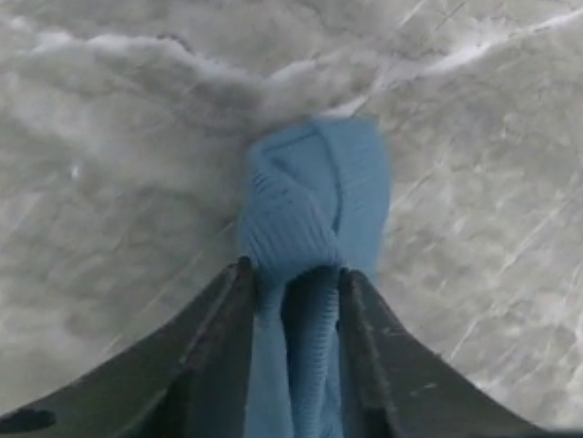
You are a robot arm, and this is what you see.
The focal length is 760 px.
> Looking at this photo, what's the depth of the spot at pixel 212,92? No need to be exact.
Approximately 18 centimetres
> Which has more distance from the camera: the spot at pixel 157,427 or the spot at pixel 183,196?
The spot at pixel 183,196
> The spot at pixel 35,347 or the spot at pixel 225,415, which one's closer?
The spot at pixel 225,415
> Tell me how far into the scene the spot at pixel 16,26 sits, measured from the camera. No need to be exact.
Approximately 16 centimetres
